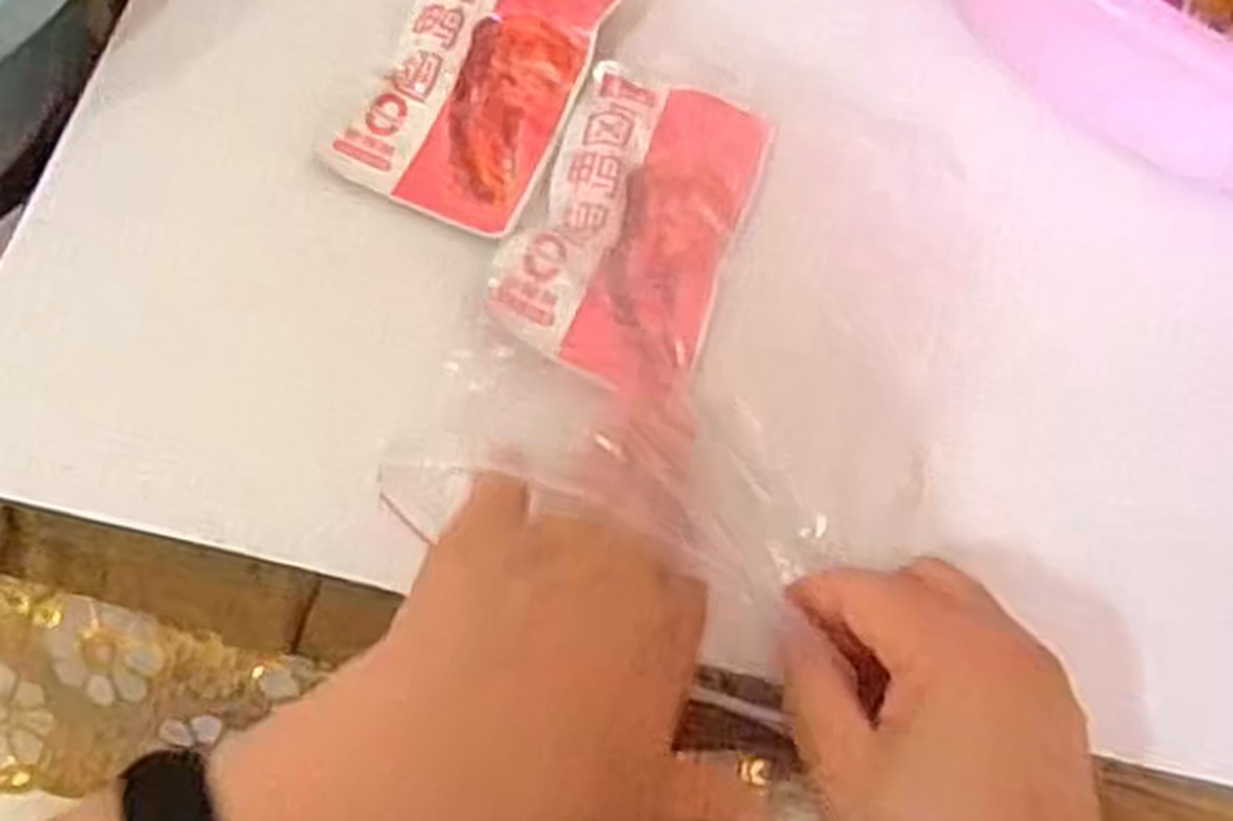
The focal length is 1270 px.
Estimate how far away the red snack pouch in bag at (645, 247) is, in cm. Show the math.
Edge pixels: (681, 85), (581, 376)
Real size ≈ 11.1 cm
Size in pixels = √((681 - 581)² + (376 - 85)²) = 308 px
Distance from the camera = focal length · real size / size in pixels = 1270 · 11.1 / 308 = 45.8 cm
